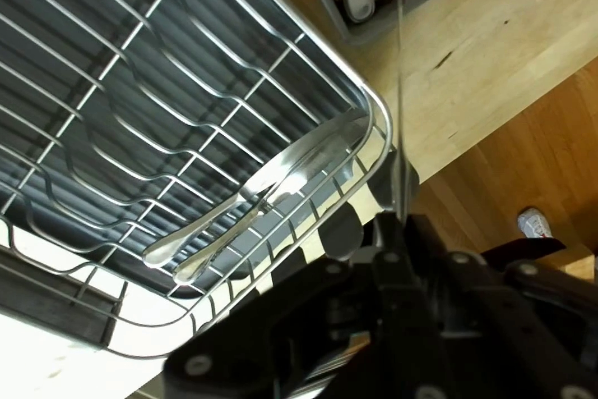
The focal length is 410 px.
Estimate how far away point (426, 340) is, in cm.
8.5
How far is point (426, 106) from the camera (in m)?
0.42
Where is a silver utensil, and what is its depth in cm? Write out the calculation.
Position in the image: (160, 252)
Edge pixels: (145, 263), (360, 110)
Size in the image = √((360 − 145)² + (263 − 110)²) = 264 px
Actual size ≈ 24.5 cm
Depth = focal length × actual size / size in the image = 410 × 24.5 / 264 = 38.0 cm
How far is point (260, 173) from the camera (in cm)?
36.3
